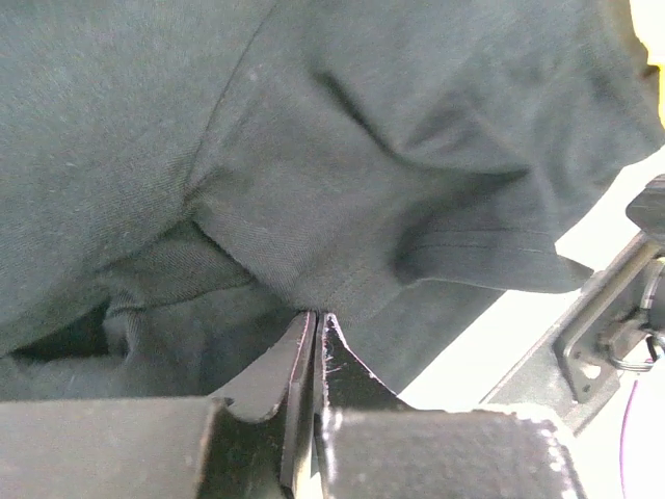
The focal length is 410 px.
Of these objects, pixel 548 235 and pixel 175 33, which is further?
pixel 548 235

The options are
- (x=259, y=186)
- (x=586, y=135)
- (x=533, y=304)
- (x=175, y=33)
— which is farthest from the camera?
(x=533, y=304)

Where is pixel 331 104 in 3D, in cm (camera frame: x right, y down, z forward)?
(-0.2, -4.8, 13.2)

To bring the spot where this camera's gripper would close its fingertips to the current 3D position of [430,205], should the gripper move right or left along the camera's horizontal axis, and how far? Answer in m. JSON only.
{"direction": "right", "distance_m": 0.046}

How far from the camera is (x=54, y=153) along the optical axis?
0.10m

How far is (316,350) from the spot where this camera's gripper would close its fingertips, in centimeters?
4.3

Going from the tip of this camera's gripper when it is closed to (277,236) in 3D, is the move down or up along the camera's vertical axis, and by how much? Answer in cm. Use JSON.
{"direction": "up", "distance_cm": 3.0}

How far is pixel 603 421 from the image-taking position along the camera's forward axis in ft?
1.07

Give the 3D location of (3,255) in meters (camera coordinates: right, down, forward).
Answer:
(-0.084, 0.001, 0.100)

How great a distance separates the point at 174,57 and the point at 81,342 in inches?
3.35

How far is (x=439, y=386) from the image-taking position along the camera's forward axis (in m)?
0.22

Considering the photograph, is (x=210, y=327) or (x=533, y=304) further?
(x=533, y=304)

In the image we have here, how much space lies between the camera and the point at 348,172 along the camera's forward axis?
0.14m

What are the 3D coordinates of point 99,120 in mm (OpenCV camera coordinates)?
(-62, -34, 103)

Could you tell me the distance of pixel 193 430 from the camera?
0.106 ft

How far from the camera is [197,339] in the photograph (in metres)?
0.13

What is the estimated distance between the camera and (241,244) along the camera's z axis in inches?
5.07

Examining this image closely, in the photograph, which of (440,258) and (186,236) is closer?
(186,236)

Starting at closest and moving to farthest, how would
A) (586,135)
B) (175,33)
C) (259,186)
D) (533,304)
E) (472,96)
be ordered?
(175,33) → (259,186) → (472,96) → (586,135) → (533,304)

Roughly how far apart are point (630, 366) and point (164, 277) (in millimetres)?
326

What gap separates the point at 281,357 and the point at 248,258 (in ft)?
0.14

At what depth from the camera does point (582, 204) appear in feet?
0.71

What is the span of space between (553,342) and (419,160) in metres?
0.18

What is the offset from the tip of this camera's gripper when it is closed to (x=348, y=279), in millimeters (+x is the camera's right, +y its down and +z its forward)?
(12, -14, 6)

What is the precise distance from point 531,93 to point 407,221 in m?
0.08

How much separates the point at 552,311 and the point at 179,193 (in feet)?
0.77

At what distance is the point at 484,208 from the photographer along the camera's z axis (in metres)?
0.17
